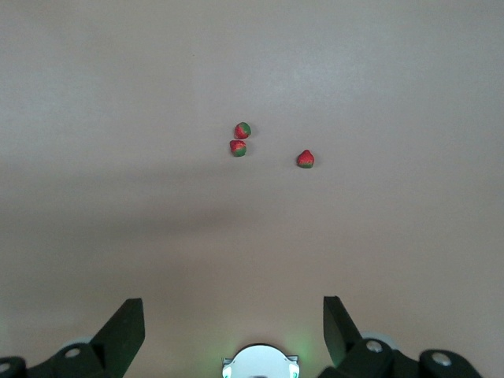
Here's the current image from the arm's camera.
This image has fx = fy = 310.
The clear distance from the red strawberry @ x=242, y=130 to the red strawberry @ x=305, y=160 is 4.2 inches.
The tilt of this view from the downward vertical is 15 deg.
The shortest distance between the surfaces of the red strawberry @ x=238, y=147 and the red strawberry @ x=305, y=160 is 4.1 inches.
